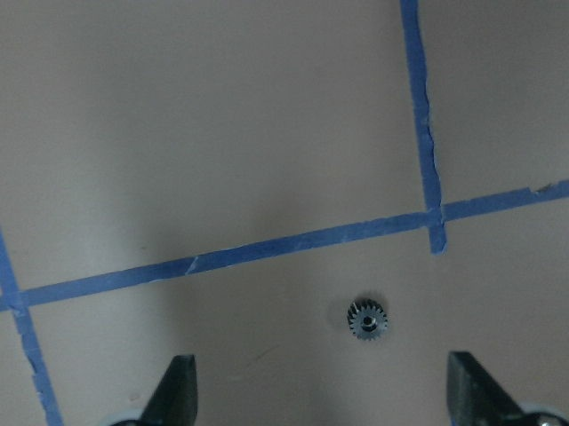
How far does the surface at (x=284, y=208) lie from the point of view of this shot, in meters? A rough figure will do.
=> 0.22 meters
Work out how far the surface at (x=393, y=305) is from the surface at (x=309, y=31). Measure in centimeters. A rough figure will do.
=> 15 centimeters
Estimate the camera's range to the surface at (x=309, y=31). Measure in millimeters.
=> 202 millimeters
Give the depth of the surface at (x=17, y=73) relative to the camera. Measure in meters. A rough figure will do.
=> 0.20 meters
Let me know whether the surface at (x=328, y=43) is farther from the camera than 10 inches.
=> No
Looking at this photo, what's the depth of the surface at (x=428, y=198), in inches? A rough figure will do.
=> 9 inches
